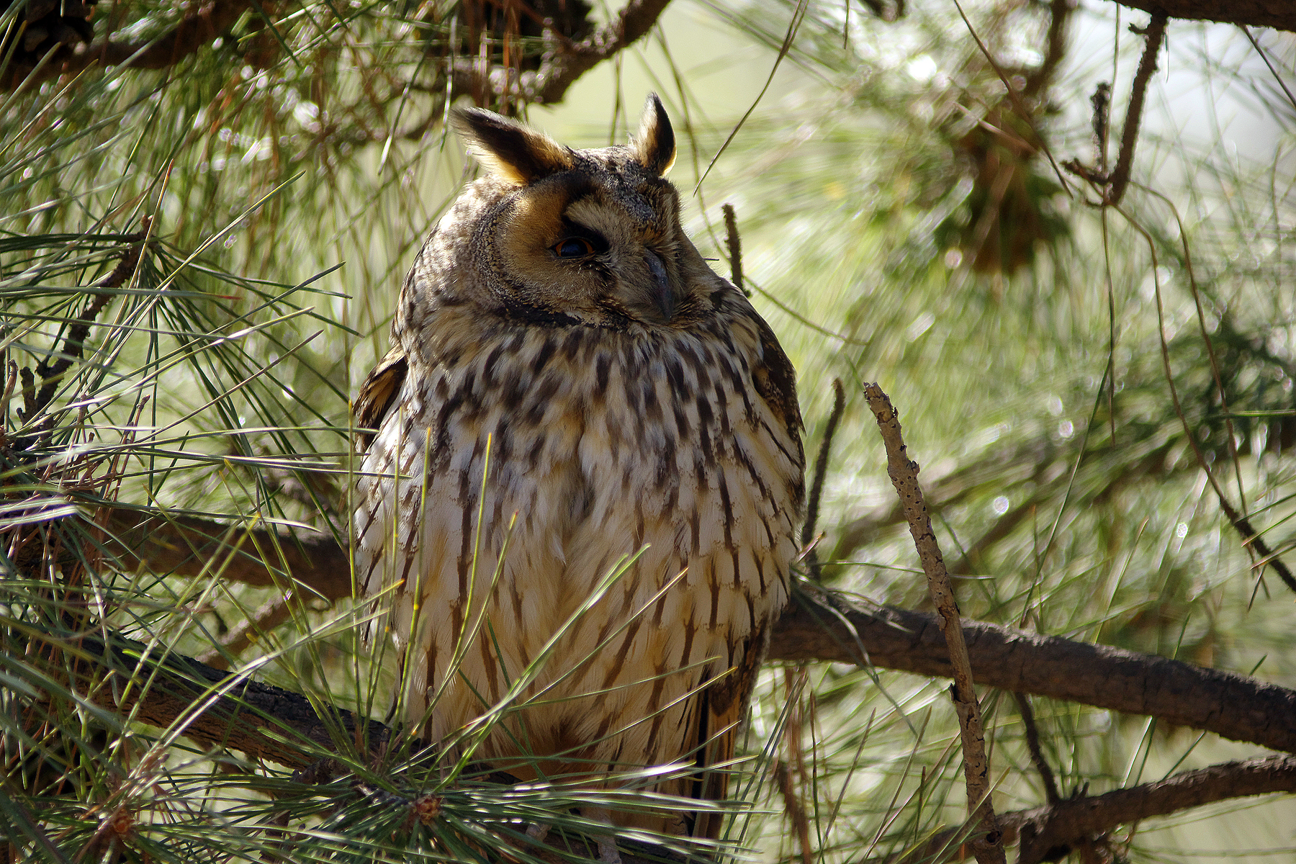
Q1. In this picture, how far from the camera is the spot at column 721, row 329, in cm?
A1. 70.9

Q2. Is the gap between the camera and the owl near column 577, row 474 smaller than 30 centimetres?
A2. No

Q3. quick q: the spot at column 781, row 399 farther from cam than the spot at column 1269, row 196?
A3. No

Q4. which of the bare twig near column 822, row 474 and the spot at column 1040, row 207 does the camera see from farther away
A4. spot at column 1040, row 207

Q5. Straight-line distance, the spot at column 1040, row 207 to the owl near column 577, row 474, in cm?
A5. 36.5

